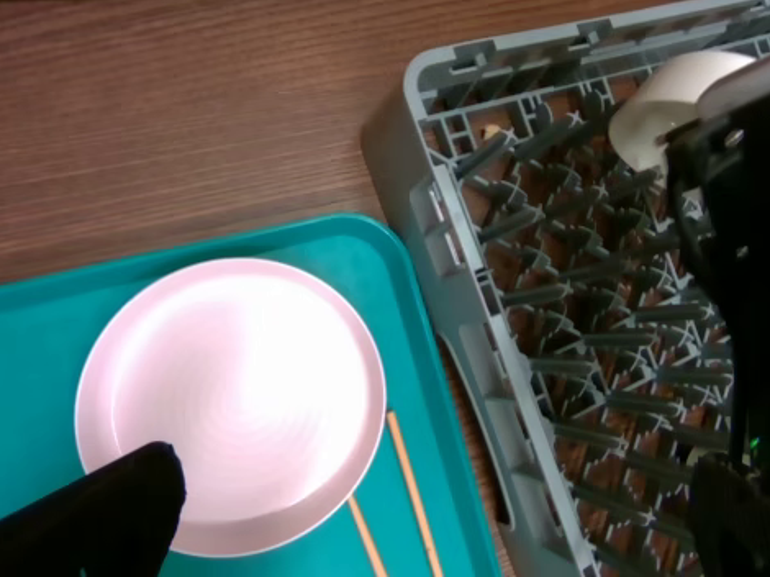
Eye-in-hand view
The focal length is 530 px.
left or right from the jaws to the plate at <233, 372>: Left.
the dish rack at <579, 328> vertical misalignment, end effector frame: 0.15 m down.
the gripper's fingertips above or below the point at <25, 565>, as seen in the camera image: Above.
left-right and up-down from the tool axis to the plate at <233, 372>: 0.14 m left, then 0.14 m down.
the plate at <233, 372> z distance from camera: 0.35 m.
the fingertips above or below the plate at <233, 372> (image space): Below.
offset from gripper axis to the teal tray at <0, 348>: 0.26 m left, then 0.10 m down.
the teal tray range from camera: 0.32 m.
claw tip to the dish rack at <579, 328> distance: 0.36 m.
